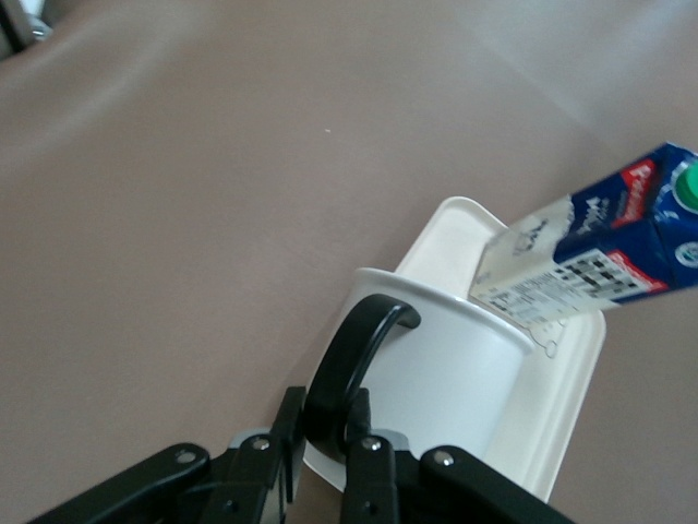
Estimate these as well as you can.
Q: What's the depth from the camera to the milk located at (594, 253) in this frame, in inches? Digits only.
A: 11.5
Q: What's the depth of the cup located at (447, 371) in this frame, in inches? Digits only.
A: 6.5
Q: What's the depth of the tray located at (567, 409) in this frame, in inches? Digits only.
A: 16.1
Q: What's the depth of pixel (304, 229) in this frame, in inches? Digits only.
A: 15.4
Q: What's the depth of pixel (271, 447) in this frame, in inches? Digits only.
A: 4.6
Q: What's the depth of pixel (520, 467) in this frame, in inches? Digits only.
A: 14.7
